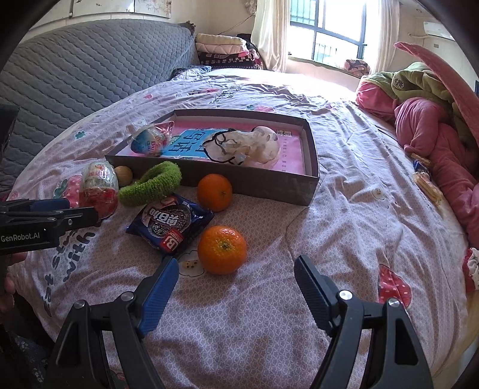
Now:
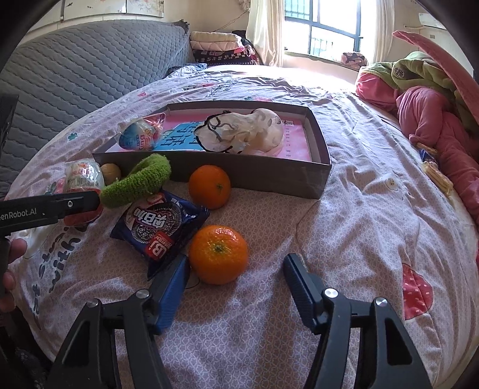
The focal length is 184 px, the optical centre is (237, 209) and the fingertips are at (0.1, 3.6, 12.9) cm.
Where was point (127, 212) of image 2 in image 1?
[143, 211]
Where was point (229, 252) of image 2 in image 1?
[233, 249]
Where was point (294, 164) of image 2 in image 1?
[286, 176]
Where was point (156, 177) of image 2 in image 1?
[170, 183]
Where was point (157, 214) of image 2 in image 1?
[170, 214]
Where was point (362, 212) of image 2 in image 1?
[345, 218]
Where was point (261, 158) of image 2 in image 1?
[259, 169]
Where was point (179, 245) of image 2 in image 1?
[187, 241]
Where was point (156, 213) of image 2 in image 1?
[169, 213]
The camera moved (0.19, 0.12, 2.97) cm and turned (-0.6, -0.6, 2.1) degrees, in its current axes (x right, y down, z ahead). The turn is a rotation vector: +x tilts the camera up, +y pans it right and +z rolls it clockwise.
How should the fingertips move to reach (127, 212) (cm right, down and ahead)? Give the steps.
Same point in image 1: (143, 211)
Lens distortion: too large to triangulate
Estimated depth ≈ 13.4 cm
Right of the camera ≈ -9.2 cm
Down from the camera ≈ 0.2 cm
From the fingertips = (right, down, depth) − fingertips = (-9.2, 0.2, 13.4) − (0.1, 3.6, 12.9) = (-9.3, -3.4, 0.5) cm
Between the fingers? no
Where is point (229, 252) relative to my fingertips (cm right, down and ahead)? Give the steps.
Same point in image 1: (233, 249)
Lens distortion: small
With the camera's turn undone = (233, 249) rotated by (0.6, 0.6, -2.1) degrees = (236, 247)
Shift in x = 236 − 229 = 7 px, too small to triangulate
Estimated depth ≈ 10.8 cm
Right of the camera = (x − centre x) × depth / focal length = (229 − 237) × 10.8 / 184 = -0.5 cm
Down from the camera = (y − centre y) × depth / focal length = (252 − 209) × 10.8 / 184 = 2.5 cm
From the fingertips = (right, down, depth) − fingertips = (-0.5, 2.5, 10.8) − (0.1, 3.6, 12.9) = (-0.6, -1.1, -2.1) cm
Between the fingers? maybe
